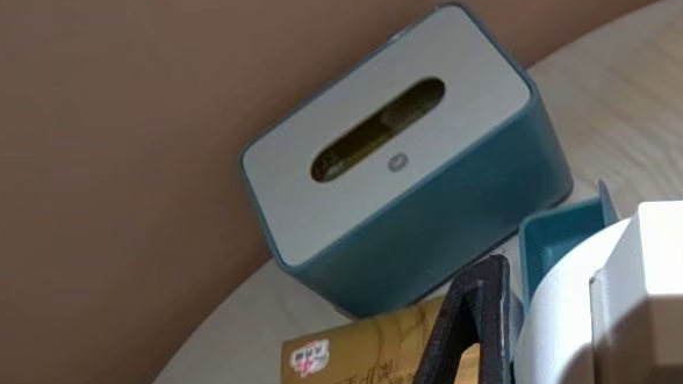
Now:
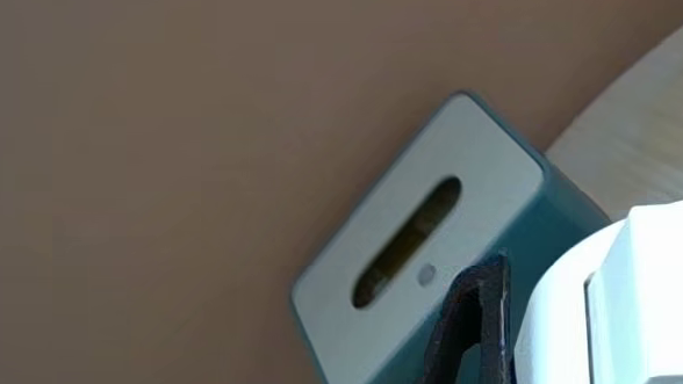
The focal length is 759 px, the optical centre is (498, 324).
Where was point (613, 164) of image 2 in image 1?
[572, 109]
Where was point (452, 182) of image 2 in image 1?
[433, 84]
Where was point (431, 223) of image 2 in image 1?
[408, 117]
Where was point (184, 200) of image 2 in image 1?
[163, 30]
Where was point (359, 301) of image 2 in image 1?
[319, 175]
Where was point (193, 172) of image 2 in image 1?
[180, 4]
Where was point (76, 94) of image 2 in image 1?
out of view
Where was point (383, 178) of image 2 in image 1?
[360, 65]
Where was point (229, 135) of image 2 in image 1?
out of view
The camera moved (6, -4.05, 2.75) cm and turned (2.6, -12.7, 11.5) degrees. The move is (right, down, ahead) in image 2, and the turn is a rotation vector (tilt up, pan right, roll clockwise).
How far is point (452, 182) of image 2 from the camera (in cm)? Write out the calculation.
Same point in image 1: (433, 84)
Lens distortion: small
Corrected for the turn = (433, 84) rotated by (-2.6, 12.7, -11.5) degrees = (558, 122)
Disparity in x = 558 - 452 = 106 px
Pixels from centre = 558 - 498 = 60 px
Depth = (focal length * move right - pixels from centre * move ahead) / disparity = (759 * 6 - 60 * 2.75) / 106 = (4554 - 165) / 106 = 4389 / 106 = 41.4 cm
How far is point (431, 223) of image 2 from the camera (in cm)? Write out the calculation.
Same point in image 1: (408, 117)
Lens distortion: small
Corrected for the turn = (408, 117) rotated by (-2.6, 12.7, -11.5) degrees = (540, 160)
Disparity in x = 540 - 431 = 109 px
Pixels from centre = 540 - 498 = 42 px
Depth = (focal length * move right - pixels from centre * move ahead) / disparity = (759 * 6 - 42 * 2.75) / 109 = (4554 - 115.5) / 109 = 4438.5 / 109 = 40.7 cm
